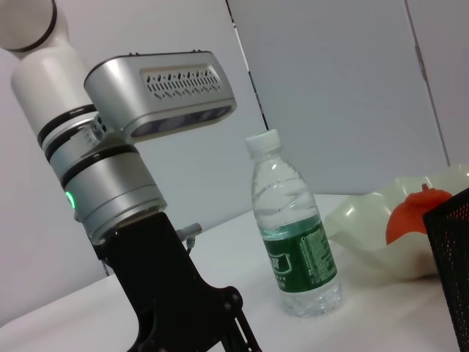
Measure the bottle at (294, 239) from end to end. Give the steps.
Real span ≈ 18.0 cm
Edges: (261, 133), (318, 314)
Apparent span = √((318 − 261)² + (314 − 133)²) = 190 px
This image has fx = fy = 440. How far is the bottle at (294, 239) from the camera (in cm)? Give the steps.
Depth = focal length × real span ÷ apparent span = 440 × 18.0 ÷ 190 = 41.7 cm
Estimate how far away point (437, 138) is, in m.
0.62
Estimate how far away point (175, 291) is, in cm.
27.6
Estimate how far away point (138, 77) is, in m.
0.25
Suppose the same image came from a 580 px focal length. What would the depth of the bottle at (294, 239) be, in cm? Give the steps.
Depth = focal length × real span ÷ apparent span = 580 × 18.0 ÷ 190 = 54.9 cm
